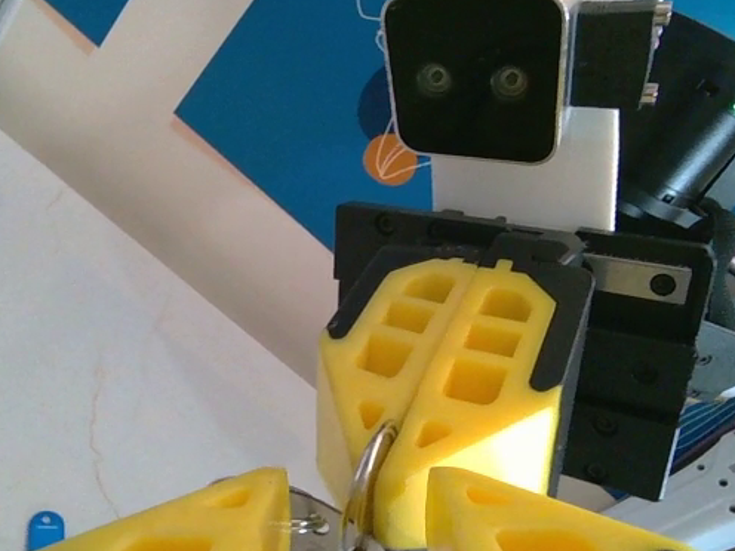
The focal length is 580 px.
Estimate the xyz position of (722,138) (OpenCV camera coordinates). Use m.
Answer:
(0.118, -0.046, 0.196)

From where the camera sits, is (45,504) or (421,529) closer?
(421,529)

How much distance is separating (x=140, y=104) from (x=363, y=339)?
2.166 feet

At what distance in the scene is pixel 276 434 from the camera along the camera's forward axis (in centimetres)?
60.3

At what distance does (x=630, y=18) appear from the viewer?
0.408 feet

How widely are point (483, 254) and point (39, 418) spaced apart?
1.332 ft

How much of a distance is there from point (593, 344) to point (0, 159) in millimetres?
652

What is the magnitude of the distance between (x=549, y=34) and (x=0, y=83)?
30.33 inches

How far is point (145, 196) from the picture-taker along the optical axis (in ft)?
2.37

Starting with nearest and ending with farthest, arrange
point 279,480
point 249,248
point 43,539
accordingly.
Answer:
point 279,480
point 43,539
point 249,248

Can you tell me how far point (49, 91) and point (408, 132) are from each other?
0.69 meters

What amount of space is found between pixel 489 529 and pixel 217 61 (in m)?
0.67

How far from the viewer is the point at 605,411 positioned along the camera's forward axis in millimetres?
155

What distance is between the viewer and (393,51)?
0.14 meters

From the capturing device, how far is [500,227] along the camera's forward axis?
156mm

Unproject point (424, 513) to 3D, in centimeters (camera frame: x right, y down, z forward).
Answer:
(0.9, 4.0, 9.7)

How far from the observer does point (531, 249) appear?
0.463 ft

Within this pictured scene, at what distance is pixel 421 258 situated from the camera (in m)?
0.14

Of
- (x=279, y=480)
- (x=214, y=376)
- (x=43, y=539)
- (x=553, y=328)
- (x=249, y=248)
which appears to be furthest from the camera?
(x=249, y=248)

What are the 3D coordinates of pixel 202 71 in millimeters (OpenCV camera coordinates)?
(-190, -234, 663)

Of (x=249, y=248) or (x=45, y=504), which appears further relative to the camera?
(x=249, y=248)

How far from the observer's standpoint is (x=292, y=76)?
0.66m

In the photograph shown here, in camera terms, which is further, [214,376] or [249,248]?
[249,248]
